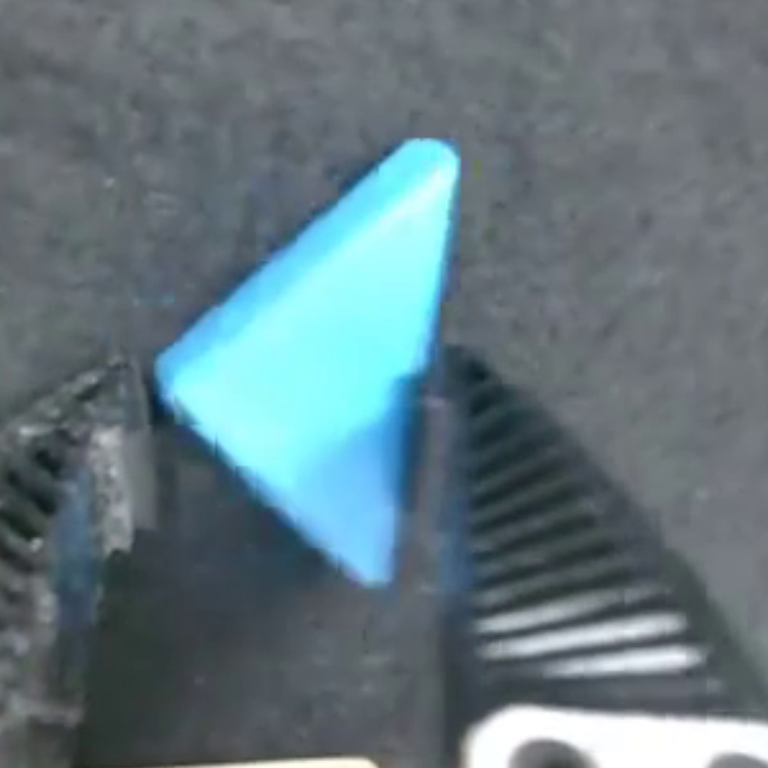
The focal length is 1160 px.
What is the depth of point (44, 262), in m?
0.113
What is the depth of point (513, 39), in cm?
11.7
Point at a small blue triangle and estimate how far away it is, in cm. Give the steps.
Pixel: (318, 339)
Endpoints: (198, 323), (427, 366)
Span in the image = √((427 - 198)² + (366 - 323)²) = 233 px
True span ≈ 2.4 cm
Depth = focal length × true span / span in the image = 1160 × 2.4 / 233 = 11.9 cm
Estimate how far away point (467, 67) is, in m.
0.117
